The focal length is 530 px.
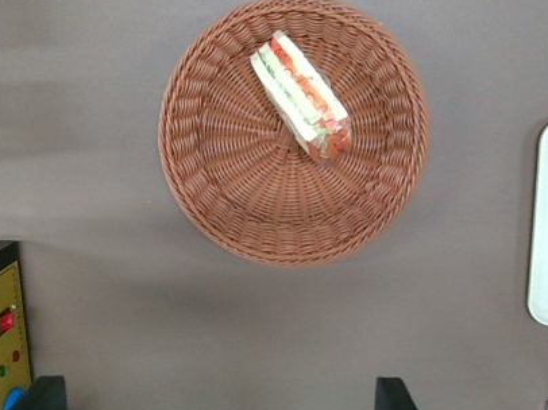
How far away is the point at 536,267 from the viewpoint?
25.86 inches

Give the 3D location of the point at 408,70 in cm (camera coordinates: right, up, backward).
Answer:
(14.1, 14.1, -55.4)

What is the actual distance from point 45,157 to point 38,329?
23.2cm

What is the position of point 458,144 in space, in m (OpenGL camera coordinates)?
(0.219, 0.071, -0.628)

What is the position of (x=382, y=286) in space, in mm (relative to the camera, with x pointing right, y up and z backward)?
(138, -104, -667)

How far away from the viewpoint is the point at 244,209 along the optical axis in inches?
24.86

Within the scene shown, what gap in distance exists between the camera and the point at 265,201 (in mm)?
630

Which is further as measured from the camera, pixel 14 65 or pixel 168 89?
pixel 14 65

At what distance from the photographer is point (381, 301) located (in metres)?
0.67

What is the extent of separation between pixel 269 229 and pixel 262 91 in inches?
6.39

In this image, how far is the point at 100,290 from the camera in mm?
671

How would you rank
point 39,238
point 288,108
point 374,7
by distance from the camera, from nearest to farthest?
point 288,108
point 374,7
point 39,238

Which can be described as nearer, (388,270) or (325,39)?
(325,39)

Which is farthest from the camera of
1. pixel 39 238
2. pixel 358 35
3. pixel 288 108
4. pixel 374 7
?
pixel 39 238

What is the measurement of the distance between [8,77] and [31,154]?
0.305ft

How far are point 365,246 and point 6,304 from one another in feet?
1.46

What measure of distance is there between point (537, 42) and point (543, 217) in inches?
8.16

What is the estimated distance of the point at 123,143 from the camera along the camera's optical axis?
63.1 cm

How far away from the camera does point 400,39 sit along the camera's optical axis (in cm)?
60.3

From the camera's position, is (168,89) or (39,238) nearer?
(168,89)

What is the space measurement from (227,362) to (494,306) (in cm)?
35.4

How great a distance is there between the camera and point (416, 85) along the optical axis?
1.828ft

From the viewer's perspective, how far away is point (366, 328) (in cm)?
68.0
